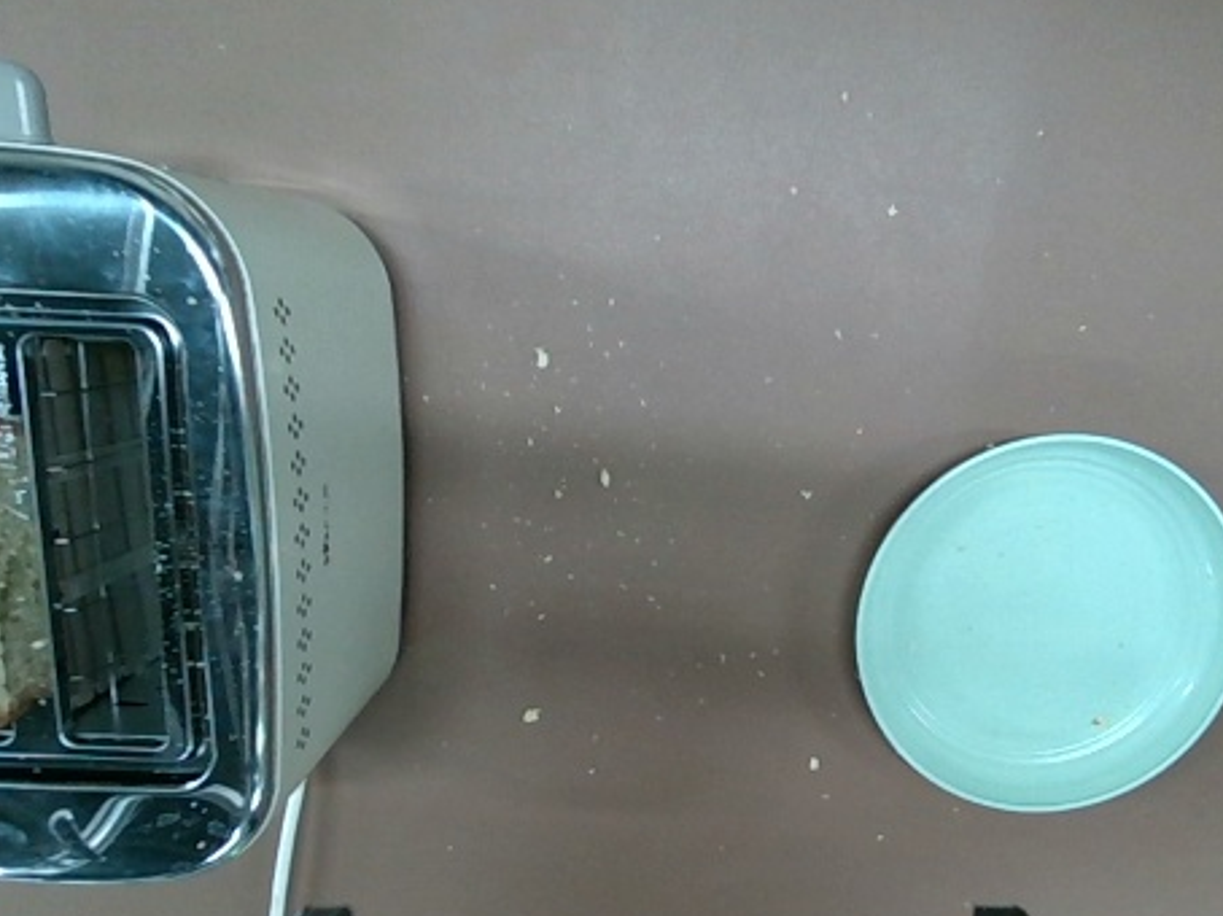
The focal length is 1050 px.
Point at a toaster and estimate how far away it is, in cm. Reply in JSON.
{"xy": [176, 335], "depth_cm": 32.2}
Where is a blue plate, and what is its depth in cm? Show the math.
Position in the image: (1057, 602)
Opposite edges: (1053, 435), (1053, 809)
Size in pixels = 809 - 435 = 374 px
Real size ≈ 19.9 cm
Depth = focal length · real size / size in pixels = 1050 · 19.9 / 374 = 55.9 cm
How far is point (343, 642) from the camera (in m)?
0.43
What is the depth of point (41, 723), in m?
0.35
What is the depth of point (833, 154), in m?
0.49
